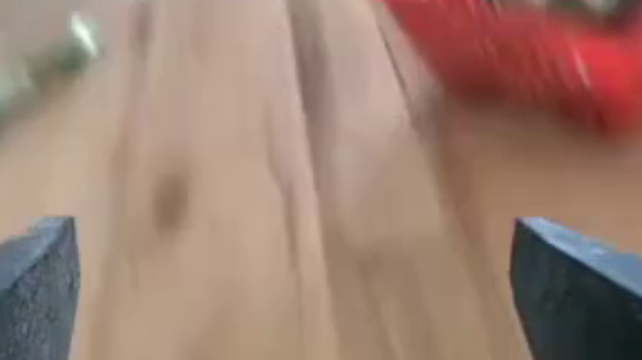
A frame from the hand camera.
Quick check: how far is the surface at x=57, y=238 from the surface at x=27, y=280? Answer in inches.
0.6 inches
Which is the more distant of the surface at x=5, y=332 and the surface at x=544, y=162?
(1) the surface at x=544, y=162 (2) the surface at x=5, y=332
1
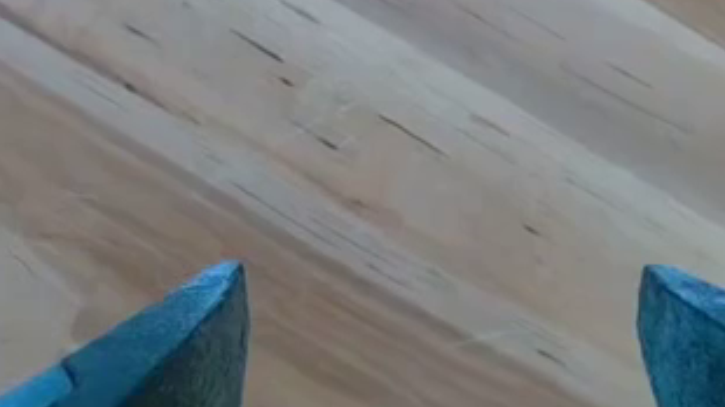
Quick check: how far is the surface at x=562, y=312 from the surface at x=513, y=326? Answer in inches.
0.5 inches
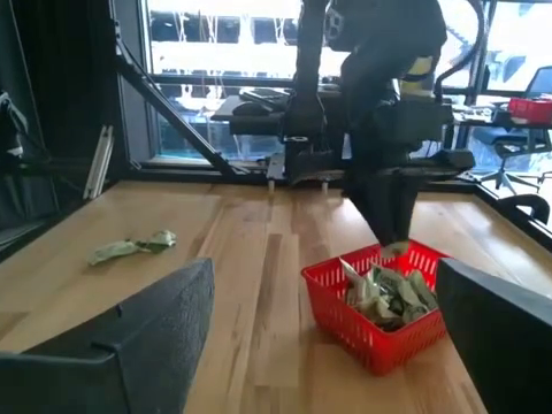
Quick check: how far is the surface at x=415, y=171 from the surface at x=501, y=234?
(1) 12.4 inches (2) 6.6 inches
1
